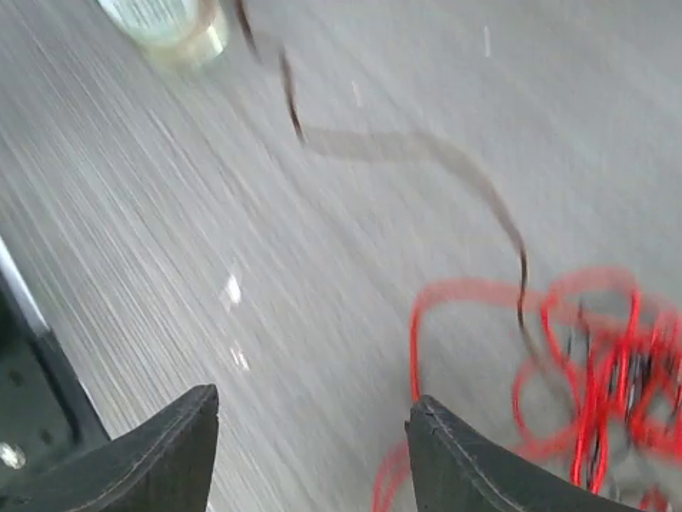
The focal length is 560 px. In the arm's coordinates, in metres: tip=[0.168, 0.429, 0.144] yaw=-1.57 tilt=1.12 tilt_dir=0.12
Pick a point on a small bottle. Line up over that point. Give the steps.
Small bottle: pixel (180, 30)
Where the gripper would land: (372, 434)
Offset right in the image ~ -0.097 m
Offset up in the image ~ 0.213 m
Image right, in the arm's axes = (cos(yaw), sin(yaw)) = (cos(-1.57), sin(-1.57)) = (0.001, -1.000)
Image up, in the arm's axes = (-sin(yaw), cos(yaw)) = (1.000, 0.001)
Move = offset right * image right + offset up * image up = -0.097 * (0.001, -1.000) + 0.213 * (1.000, 0.001) = (0.213, 0.097) m
Goal = tip + move = (0.168, 0.429) + (0.213, 0.097) = (0.381, 0.526) m
Length of the move = sqrt(0.213**2 + 0.097**2) = 0.234 m
Lined up already (within 0.02 m)? 0.234 >= 0.02, so no
